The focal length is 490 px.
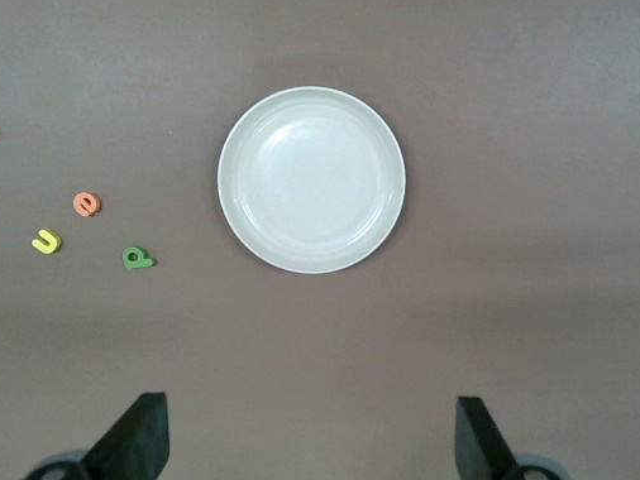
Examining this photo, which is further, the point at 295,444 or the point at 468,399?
the point at 295,444

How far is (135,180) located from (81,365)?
0.237 meters

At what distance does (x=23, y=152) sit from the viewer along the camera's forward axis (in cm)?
55.0

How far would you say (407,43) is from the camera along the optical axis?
1.663 feet

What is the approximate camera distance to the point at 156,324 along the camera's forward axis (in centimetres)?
58.6

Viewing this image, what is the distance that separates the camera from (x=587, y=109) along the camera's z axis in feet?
1.677

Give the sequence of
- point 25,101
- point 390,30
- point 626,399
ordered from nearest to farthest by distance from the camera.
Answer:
point 390,30 < point 25,101 < point 626,399

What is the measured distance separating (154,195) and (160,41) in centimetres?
16.4

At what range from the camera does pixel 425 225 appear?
0.546 m

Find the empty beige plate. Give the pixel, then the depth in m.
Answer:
(311, 180), 0.537 m

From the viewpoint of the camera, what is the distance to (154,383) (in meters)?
0.602

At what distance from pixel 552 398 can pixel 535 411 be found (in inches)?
1.00

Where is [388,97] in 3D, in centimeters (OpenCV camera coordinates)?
(7.5, -15.3, 52.0)

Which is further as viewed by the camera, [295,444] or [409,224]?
[295,444]

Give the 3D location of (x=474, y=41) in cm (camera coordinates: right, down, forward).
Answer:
(16.4, -21.1, 50.3)

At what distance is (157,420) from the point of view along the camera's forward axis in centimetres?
14.7

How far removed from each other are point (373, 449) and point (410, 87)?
0.433 meters

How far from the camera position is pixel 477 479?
0.122 meters
